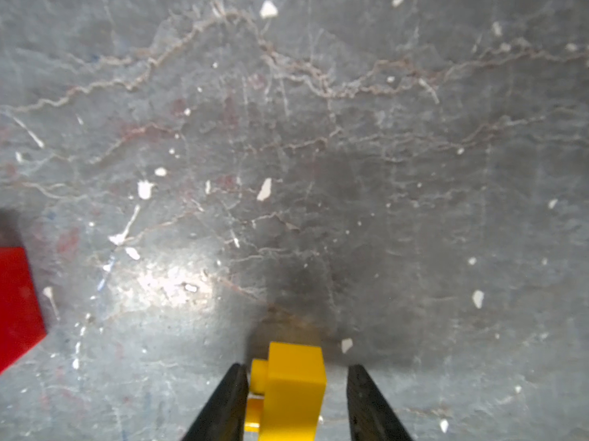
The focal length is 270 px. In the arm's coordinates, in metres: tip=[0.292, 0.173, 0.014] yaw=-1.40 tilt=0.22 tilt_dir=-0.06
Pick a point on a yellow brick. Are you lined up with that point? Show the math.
Yellow brick: pixel (292, 402)
Where the gripper would land: (303, 376)
Gap right in the picture ≈ -0.004 m
Gap up in the picture ≈ 0.002 m
Picture right, in the arm's axes = (cos(yaw), sin(yaw)) = (cos(-1.40), sin(-1.40)) = (0.170, -0.985)
Picture up, in the arm's axes = (-sin(yaw), cos(yaw)) = (0.985, 0.170)
Move = gap right × picture right + gap up × picture up = -0.004 × (0.170, -0.985) + 0.002 × (0.985, 0.170) = (0.001, 0.004) m
Target = tip + move = (0.292, 0.173) + (0.001, 0.004) = (0.293, 0.177) m
Distance to move = √(0.001² + 0.004²) = 0.004 m
Lined up (within 0.02 m)? 0.004 < 0.02, so yes
